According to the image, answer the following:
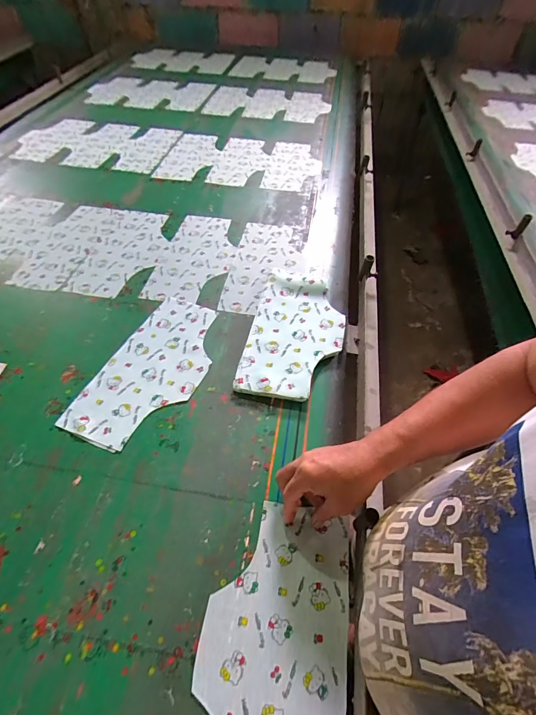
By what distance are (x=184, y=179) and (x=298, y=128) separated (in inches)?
24.81

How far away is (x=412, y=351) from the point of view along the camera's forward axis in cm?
196.7

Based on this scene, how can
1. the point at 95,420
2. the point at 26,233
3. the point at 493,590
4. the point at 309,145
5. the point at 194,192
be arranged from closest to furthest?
the point at 493,590 < the point at 95,420 < the point at 26,233 < the point at 194,192 < the point at 309,145

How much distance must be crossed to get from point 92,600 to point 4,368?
1.444 ft

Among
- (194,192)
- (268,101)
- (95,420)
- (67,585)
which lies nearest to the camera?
(67,585)

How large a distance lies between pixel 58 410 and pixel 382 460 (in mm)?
512

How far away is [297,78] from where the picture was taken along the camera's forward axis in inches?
76.16

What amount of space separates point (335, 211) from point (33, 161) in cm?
103.4

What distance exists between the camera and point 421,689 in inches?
10.64

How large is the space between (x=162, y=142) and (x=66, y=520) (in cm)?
133.7

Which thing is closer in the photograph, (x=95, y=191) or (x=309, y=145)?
(x=95, y=191)

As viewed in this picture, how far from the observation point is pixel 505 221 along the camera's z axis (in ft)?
3.604

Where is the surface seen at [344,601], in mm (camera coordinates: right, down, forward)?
(95, 304, 431)

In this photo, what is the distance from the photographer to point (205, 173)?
116.1 centimetres

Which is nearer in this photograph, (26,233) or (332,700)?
(332,700)

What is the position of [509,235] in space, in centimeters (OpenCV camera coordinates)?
(64.8, -32.4, 94.8)

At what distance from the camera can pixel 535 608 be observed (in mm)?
213

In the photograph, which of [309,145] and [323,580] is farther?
[309,145]

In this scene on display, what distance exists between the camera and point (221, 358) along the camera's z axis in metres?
0.666

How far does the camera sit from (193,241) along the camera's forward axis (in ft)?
2.964

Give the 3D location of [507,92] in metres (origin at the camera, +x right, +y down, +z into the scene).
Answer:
(1.314, -1.445, 1.962)

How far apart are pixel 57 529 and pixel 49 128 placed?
5.072ft

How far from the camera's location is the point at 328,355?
2.161 ft
